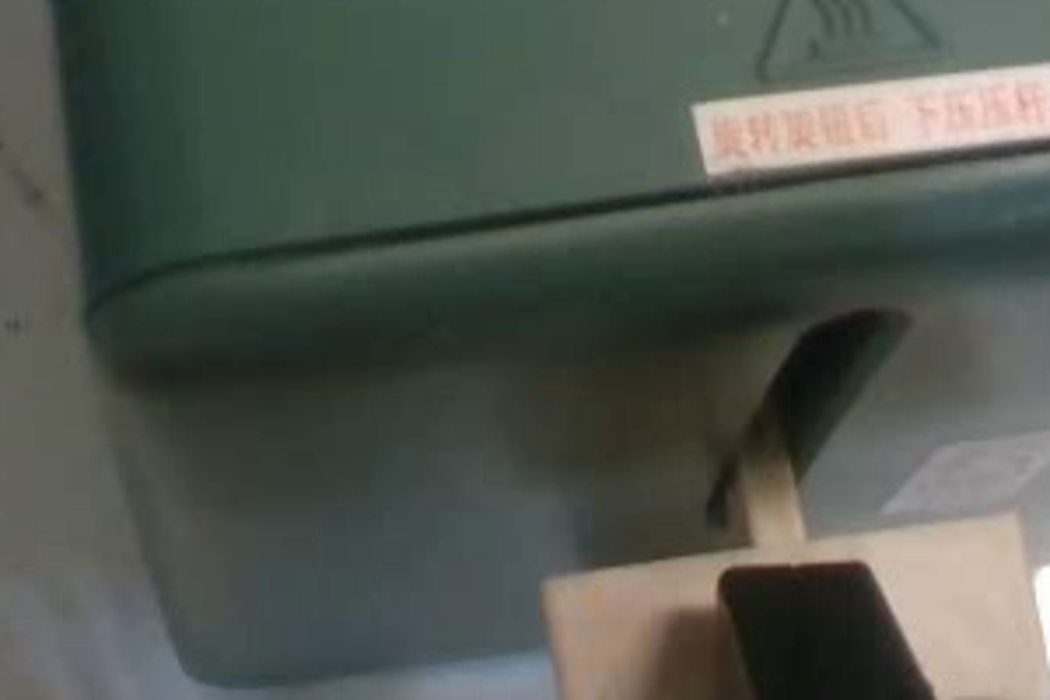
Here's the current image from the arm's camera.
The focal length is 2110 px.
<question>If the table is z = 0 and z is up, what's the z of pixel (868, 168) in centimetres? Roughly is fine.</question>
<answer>It's 16cm up.</answer>
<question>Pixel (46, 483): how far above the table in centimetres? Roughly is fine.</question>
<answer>It's 0cm up.</answer>
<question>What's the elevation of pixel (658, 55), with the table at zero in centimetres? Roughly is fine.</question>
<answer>It's 16cm up.</answer>
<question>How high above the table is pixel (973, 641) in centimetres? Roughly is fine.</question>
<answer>It's 12cm up.</answer>
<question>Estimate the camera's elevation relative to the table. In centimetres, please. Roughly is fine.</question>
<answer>The camera is at 31cm.</answer>
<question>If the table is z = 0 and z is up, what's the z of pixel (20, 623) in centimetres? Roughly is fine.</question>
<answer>Its height is 0cm.</answer>
